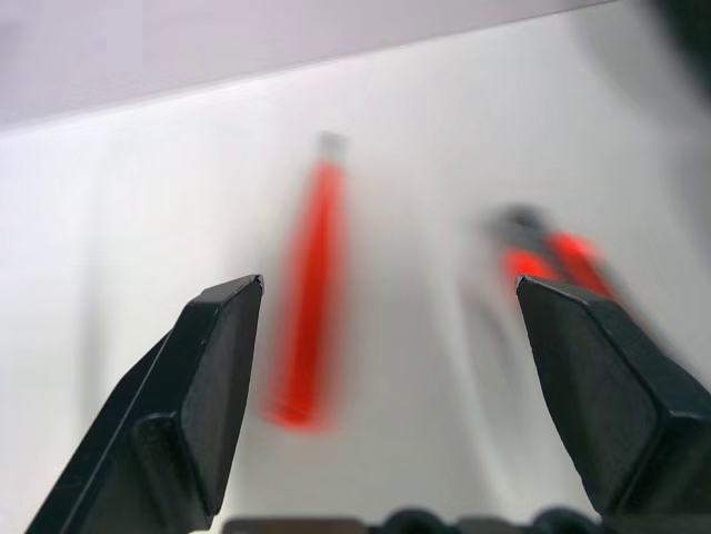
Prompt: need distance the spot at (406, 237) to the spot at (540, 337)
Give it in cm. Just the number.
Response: 6.4

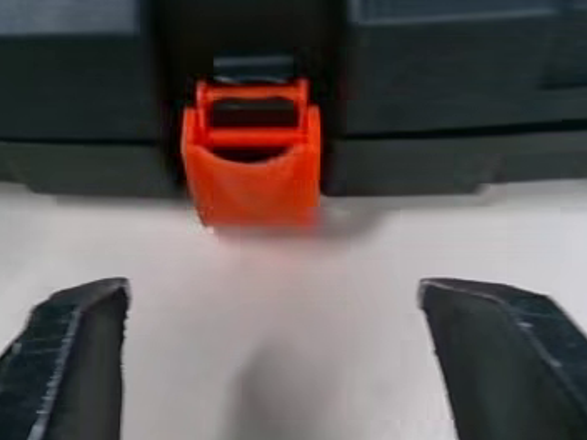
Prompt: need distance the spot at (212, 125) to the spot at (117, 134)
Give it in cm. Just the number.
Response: 2.2

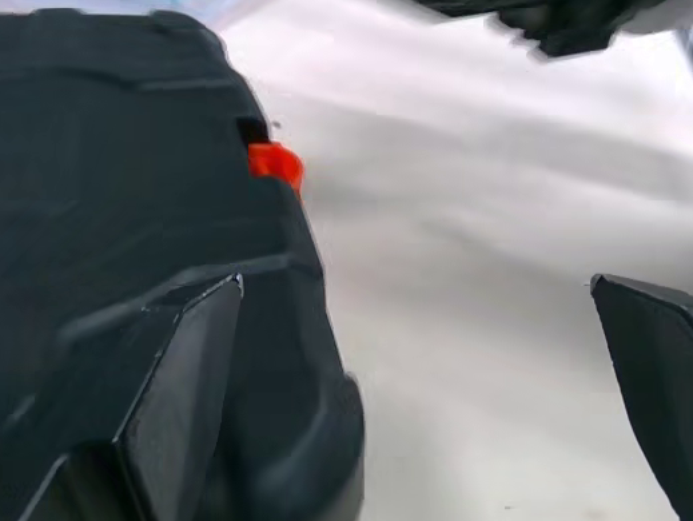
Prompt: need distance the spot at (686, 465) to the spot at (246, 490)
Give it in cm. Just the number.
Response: 7.2

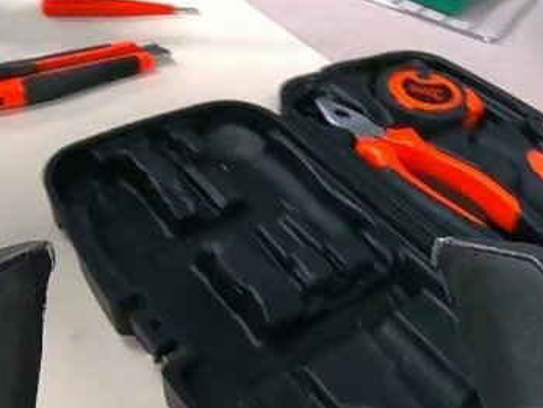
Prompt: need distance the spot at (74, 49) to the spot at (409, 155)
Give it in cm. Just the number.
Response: 23.5

